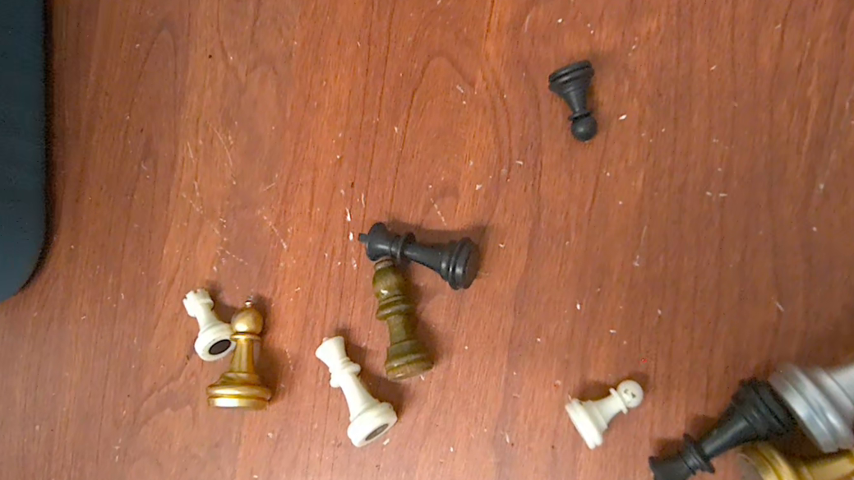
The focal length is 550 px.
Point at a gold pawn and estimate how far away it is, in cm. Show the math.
Pixel: (239, 389)
Opposite edges: (239, 310), (239, 408)
Size in the image = 408 - 310 = 98 px
True size ≈ 3.8 cm
Depth = focal length * true size / size in the image = 550 * 3.8 / 98 = 21.3 cm
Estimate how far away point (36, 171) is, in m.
0.276
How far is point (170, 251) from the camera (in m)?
0.257
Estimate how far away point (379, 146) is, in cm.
22.2
